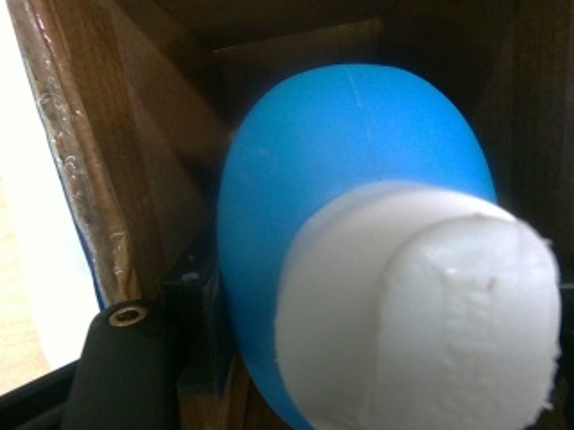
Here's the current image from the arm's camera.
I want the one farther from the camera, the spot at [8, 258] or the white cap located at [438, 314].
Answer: The spot at [8, 258]
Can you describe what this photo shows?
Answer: A blue bottle with a white cap is seen close up from above, and it seems to be inside or over a brown box. Black gripper parts are visible at the lower left and around the bottle. A bright, pale surface shows outside the box on the left.
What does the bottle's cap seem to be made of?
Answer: It seems to be made of plastic.
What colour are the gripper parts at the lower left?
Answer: Black
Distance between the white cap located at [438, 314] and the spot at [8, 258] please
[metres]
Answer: 0.286 m
